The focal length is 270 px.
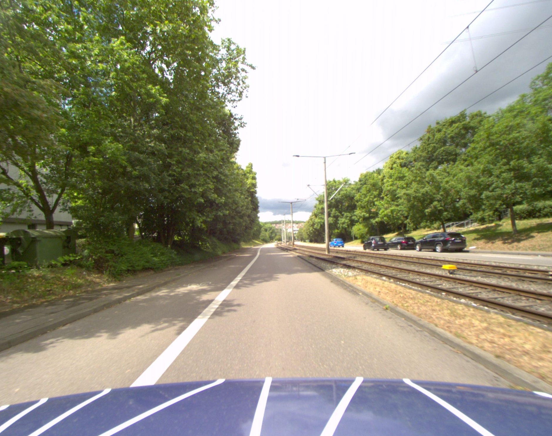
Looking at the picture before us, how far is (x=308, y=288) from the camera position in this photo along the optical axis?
8800 mm

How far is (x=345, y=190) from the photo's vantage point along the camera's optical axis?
57.5 meters

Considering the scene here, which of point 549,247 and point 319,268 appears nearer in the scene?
point 319,268

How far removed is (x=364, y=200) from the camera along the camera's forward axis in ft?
149

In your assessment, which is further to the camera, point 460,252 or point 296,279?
point 460,252

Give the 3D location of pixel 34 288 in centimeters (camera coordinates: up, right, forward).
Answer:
(-193, -665, 706)

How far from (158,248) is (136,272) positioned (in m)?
3.83

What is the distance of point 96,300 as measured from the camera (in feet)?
24.4

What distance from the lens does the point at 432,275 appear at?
10916mm

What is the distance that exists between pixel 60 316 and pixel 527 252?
24.5m

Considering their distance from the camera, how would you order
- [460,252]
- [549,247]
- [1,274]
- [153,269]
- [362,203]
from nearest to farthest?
[1,274] < [153,269] < [549,247] < [460,252] < [362,203]

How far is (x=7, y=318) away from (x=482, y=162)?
2821cm

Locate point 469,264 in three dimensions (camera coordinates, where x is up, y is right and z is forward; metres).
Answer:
(-2.34, 9.61, 13.49)

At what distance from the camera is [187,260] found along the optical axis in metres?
18.9

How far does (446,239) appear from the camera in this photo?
69.8 ft

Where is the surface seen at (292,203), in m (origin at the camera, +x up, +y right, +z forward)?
(3.04, 3.53, 61.02)

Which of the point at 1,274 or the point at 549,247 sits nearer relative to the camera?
the point at 1,274

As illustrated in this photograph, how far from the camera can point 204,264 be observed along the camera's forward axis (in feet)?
61.8

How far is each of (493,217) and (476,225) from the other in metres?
6.26

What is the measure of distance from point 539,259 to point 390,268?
9.02 metres

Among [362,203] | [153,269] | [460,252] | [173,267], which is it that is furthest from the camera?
[362,203]

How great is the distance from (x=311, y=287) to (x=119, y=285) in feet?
24.2

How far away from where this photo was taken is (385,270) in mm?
12966
